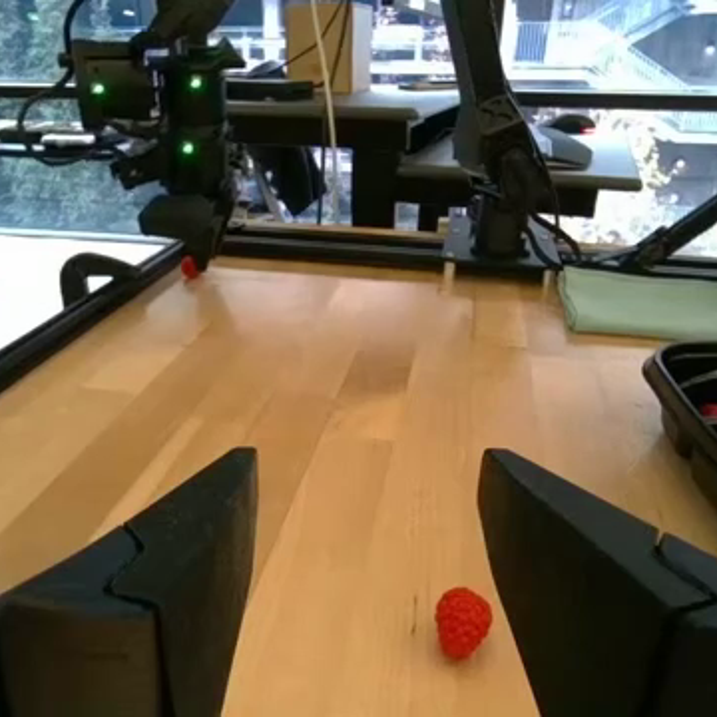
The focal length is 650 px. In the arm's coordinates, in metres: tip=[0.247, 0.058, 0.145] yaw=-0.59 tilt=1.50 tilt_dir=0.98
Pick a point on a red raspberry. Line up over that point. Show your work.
Red raspberry: at (467, 618)
Going straight down, the gripper lands: below the image
Offset right in the image ≈ 0.058 m
Offset up in the image ≈ 0.120 m
Image right, in the arm's axes = (cos(yaw), sin(yaw)) = (cos(-0.59), sin(-0.59)) = (0.831, -0.556)
Image up, in the arm's axes = (-sin(yaw), cos(yaw)) = (0.556, 0.831)
Move = offset right · image right + offset up · image up = 0.058 · (0.831, -0.556) + 0.120 · (0.556, 0.831) = (0.115, 0.067) m
Target = tip + move = (0.247, 0.058) + (0.115, 0.067) = (0.362, 0.125) m
Length of the move = √(0.115² + 0.067²) = 0.133 m
Lined up already (within 0.02 m)? 0.133 ≥ 0.02, so no
